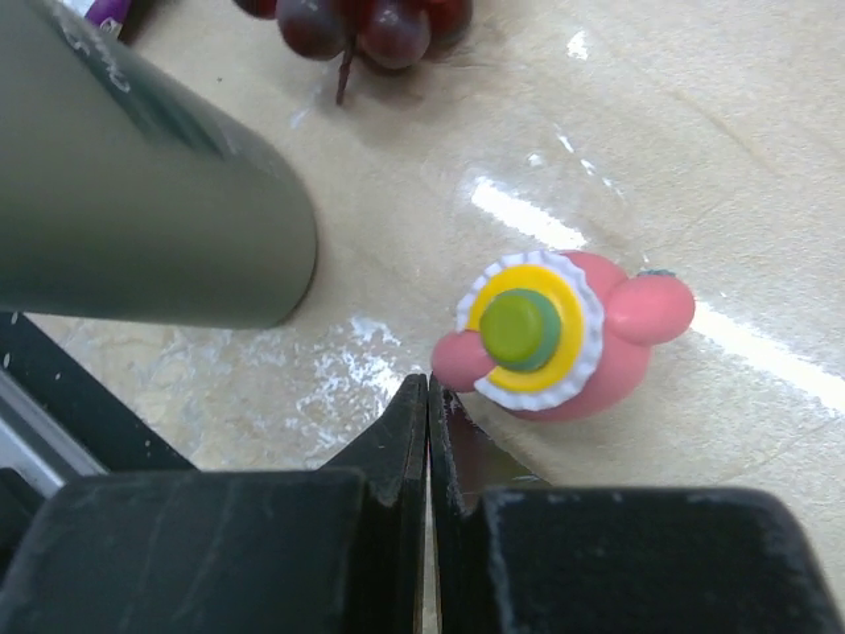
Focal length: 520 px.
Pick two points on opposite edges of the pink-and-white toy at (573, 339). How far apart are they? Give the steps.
Real size ~ 4.2 cm
Endpoints: (457, 311), (648, 358)
Size in pixels = sqrt((648 - 457)**2 + (358 - 311)**2) = 197 px
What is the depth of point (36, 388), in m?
0.235
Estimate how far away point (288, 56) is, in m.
0.190
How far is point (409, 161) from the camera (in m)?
0.174
